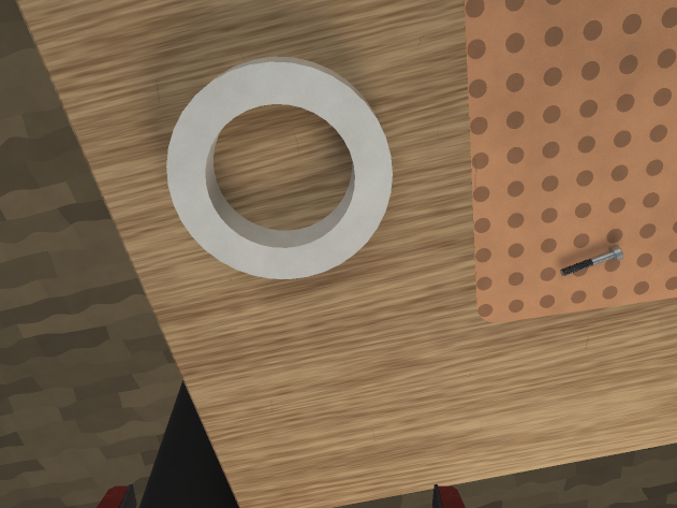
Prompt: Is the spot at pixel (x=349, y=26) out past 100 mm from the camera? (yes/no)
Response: yes

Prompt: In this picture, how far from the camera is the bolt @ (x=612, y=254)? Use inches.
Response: 12.7 in

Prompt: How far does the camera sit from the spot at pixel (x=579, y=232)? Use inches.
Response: 12.7 in

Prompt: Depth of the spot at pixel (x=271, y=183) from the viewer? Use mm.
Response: 303 mm

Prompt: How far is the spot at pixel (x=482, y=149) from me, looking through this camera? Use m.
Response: 0.299 m

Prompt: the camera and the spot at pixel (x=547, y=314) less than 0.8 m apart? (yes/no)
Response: yes

